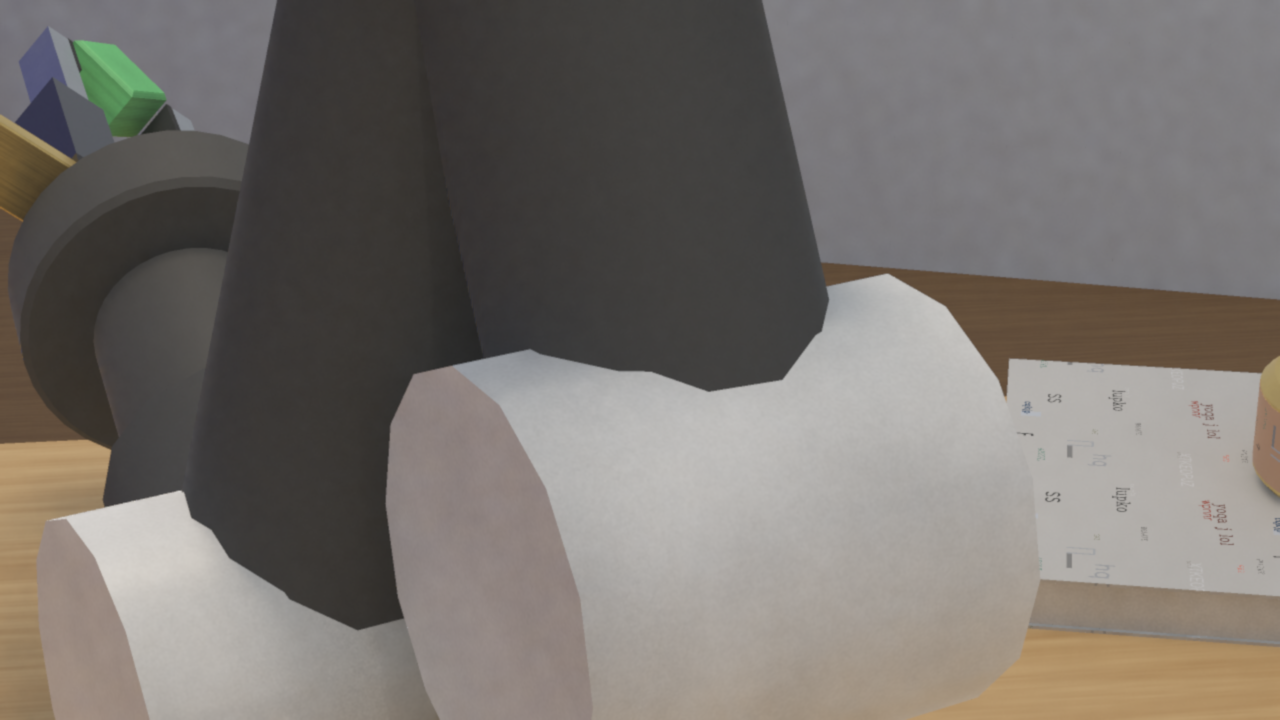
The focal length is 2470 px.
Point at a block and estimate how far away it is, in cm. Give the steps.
Location: (118, 87)
Edge pixels: (77, 55), (146, 122)
Size in pixels = √((146 - 77)² + (122 - 55)²) = 96 px
Real size ≈ 2.9 cm
Depth = focal length × real size / size in pixels = 2470 × 2.9 / 96 = 74.6 cm
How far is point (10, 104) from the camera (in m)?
3.09
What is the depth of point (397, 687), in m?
0.48
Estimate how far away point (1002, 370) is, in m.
2.61
